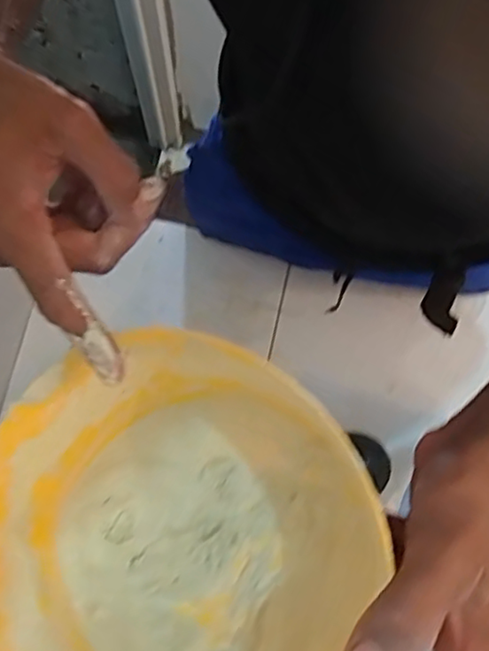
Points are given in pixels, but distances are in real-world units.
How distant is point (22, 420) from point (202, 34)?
1.21 metres

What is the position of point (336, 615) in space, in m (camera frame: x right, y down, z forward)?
(0.044, 0.140, 0.300)

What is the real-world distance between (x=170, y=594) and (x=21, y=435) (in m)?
0.11

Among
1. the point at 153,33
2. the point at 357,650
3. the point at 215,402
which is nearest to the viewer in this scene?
the point at 357,650

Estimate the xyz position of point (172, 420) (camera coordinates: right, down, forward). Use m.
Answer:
(-0.042, 0.055, 0.355)

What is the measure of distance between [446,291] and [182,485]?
300 mm

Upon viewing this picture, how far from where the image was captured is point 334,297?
75.1 cm

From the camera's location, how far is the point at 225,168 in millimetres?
615

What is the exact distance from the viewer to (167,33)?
1280 mm

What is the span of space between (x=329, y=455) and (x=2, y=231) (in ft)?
0.64

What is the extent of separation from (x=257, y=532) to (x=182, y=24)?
119.7 centimetres

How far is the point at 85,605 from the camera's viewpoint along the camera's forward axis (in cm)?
31.9

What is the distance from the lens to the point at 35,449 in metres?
0.30

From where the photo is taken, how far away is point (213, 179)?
65.2 centimetres

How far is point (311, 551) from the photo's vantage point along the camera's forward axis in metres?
0.31

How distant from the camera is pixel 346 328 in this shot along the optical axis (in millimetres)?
764

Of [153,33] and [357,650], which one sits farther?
[153,33]

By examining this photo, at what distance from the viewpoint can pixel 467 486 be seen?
240 millimetres

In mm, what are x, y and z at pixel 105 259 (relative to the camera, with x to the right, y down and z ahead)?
(-72, -34, 322)

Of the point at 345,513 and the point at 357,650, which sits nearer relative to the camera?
the point at 357,650

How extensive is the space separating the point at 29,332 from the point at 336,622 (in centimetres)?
58.2

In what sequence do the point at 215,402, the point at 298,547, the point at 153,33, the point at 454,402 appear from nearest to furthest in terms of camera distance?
1. the point at 298,547
2. the point at 215,402
3. the point at 454,402
4. the point at 153,33

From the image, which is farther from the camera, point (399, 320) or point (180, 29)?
point (180, 29)
